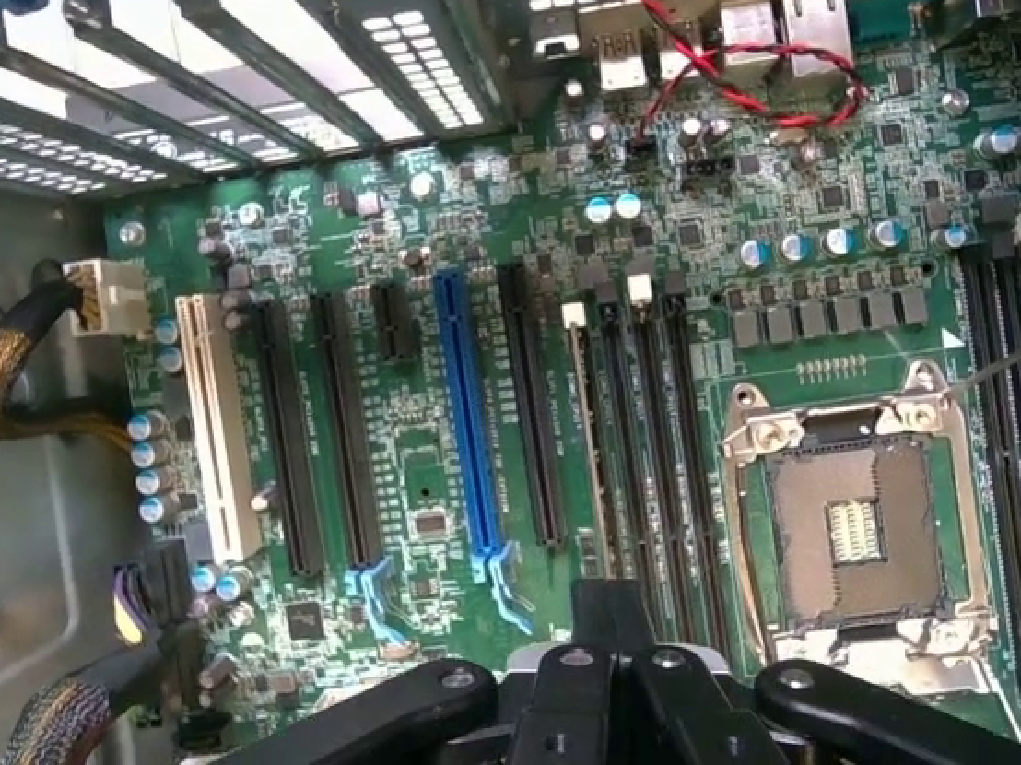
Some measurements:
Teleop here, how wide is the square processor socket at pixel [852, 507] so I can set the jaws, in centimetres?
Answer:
It measures about 5 cm.
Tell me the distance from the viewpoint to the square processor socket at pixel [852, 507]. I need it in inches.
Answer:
Close to 9 in.
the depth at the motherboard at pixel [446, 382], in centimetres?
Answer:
I'd say 24 cm.
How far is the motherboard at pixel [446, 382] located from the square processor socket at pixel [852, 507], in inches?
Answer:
About 5 in apart.
